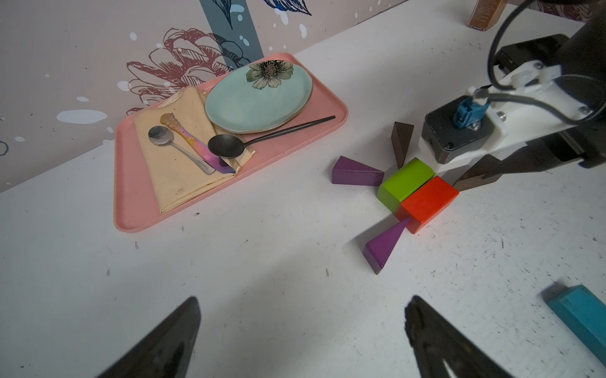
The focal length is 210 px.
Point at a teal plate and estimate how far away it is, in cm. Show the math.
Pixel: (264, 93)
Edge pixels: (205, 108), (312, 85)
Size in the image = sqrt((312 - 205)^2 + (108 - 85)^2) = 109 px
True size: about 19.5 cm
Distance = focal length * true size / size in the image = 210 * 19.5 / 109 = 37.6 cm
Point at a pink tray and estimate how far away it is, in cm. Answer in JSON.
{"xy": [137, 214], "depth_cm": 30.5}
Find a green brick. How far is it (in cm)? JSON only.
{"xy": [415, 174], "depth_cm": 25.2}
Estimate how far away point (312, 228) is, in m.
0.26
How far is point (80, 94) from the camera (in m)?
0.37
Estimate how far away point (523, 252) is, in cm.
21.9
